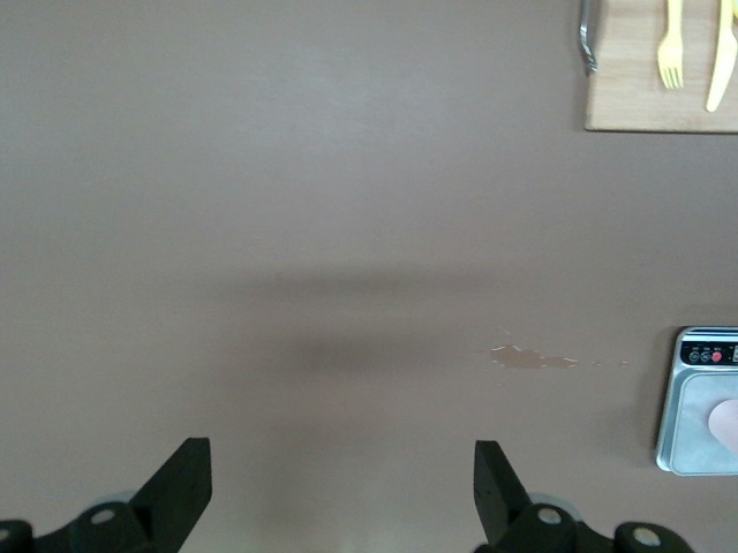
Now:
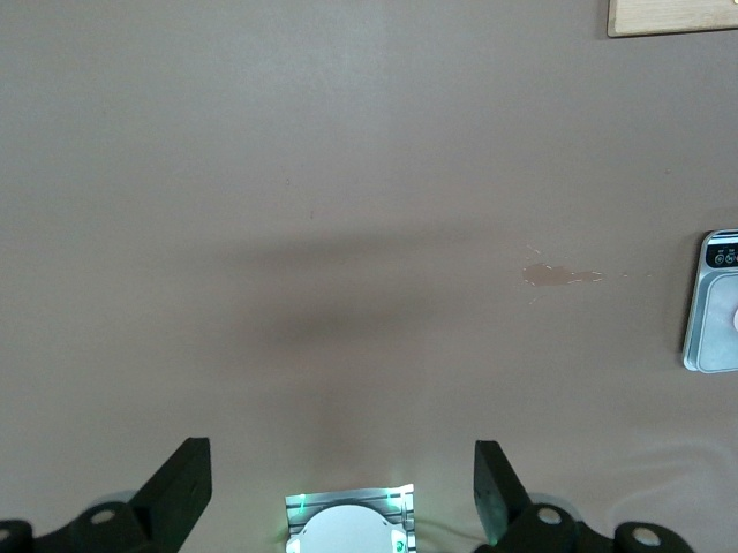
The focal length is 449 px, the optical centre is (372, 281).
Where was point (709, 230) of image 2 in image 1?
[684, 326]
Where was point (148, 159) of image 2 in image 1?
[119, 207]
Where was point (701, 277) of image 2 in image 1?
[675, 373]
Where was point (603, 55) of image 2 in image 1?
[580, 147]
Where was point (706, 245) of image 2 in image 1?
[680, 341]
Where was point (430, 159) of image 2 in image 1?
[403, 231]
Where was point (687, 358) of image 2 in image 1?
[660, 457]
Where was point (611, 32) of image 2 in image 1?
[588, 126]
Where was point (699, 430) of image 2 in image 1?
hidden
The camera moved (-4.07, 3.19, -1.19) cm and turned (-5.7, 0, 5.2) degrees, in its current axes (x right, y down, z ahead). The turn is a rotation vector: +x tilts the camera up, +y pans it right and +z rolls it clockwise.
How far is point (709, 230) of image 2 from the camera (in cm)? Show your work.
In image 1: (684, 326)
Lens distortion: small
Corrected for the turn = (684, 326) rotated by (5.7, 0, -5.2) degrees = (684, 253)
Disparity in x = 684 - 709 = -25 px
Pixels from centre = 684 - 372 = 312 px
Depth = (focal length * move right - pixels from centre * move ahead) / disparity = (449 * (-4.07) - 312 * (-1.19)) / (-25) = (-1827.43 - (-371.28)) / (-25) = -1456.15 / (-25) = 58.2 cm
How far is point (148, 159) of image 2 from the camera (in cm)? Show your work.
In image 1: (119, 207)
Lens distortion: small
Corrected for the turn = (119, 207) rotated by (5.7, 0, -5.2) degrees = (106, 184)
Disparity in x = 106 - 148 = -42 px
Pixels from centre = 106 - 372 = -266 px
Depth = (focal length * move right - pixels from centre * move ahead) / disparity = (449 * (-4.07) - (-266) * (-1.19)) / (-42) = (-1827.43 - 316.54) / (-42) = -2143.97 / (-42) = 51.0 cm
